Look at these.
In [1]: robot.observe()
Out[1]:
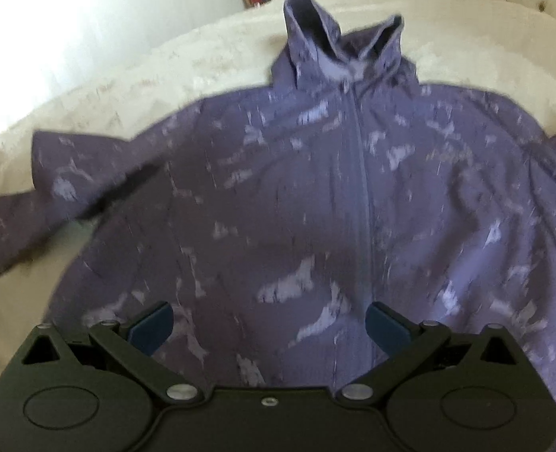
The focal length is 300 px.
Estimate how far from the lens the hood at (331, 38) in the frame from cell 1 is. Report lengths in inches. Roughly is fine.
13 inches.
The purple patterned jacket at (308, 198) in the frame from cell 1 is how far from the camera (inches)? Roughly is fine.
8 inches.
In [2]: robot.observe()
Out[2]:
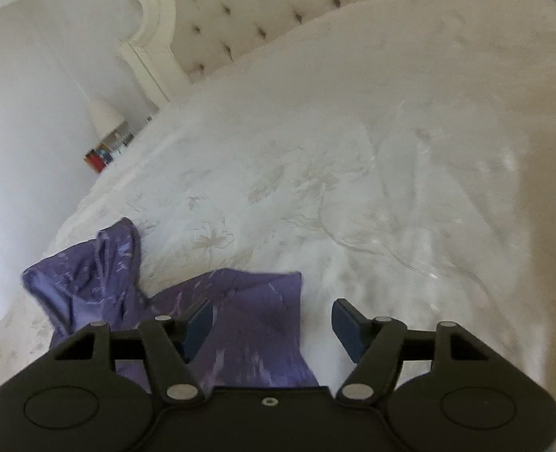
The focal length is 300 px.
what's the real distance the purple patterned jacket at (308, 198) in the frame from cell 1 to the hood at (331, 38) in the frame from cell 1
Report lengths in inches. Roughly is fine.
10 inches.
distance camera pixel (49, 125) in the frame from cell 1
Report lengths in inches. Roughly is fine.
15 inches.
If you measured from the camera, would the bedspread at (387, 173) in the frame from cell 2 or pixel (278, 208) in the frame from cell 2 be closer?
The bedspread at (387, 173) in the frame from cell 2.
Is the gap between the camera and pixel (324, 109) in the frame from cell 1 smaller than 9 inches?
No.
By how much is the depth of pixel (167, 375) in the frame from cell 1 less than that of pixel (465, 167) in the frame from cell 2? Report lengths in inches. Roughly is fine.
5 inches.
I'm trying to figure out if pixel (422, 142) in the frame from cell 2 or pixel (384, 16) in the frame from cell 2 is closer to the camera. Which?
Pixel (422, 142) in the frame from cell 2.
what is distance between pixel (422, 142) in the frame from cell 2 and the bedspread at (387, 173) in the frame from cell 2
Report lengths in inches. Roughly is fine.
2 inches.
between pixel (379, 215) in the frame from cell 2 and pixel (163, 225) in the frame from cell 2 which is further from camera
Pixel (163, 225) in the frame from cell 2.
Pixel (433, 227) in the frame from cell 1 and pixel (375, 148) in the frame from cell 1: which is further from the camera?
Pixel (375, 148) in the frame from cell 1.
